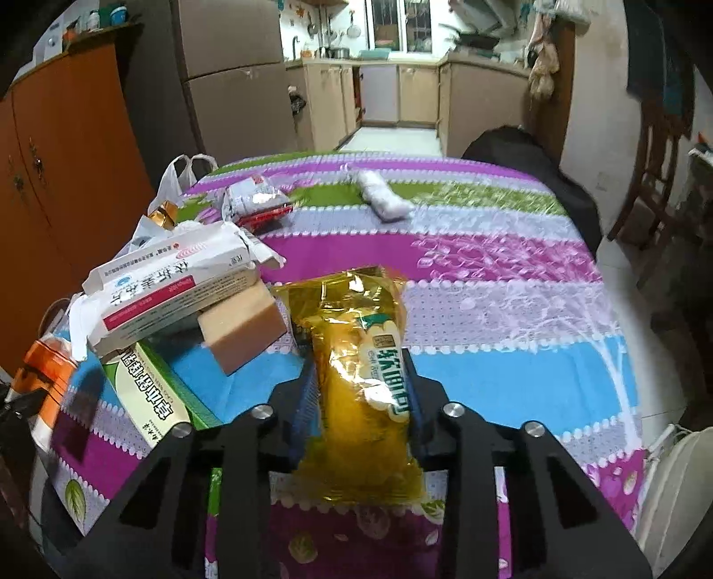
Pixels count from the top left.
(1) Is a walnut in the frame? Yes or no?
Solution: no
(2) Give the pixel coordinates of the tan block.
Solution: x=242, y=328
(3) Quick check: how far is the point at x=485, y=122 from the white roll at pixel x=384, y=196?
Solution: Approximately 1.409m.
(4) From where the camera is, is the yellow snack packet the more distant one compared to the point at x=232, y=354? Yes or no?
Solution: no
